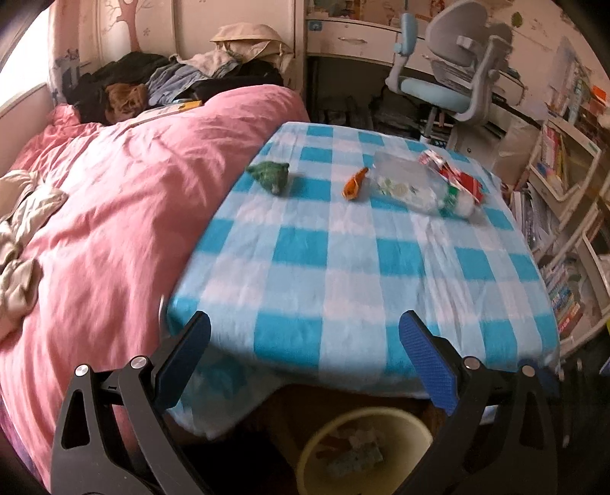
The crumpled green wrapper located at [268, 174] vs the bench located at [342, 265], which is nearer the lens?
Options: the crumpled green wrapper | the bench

the bench

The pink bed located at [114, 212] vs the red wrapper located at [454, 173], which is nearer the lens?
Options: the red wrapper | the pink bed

the pink bed

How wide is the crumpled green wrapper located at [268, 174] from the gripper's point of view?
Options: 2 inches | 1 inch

2 inches

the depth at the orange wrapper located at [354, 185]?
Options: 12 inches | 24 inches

12 inches

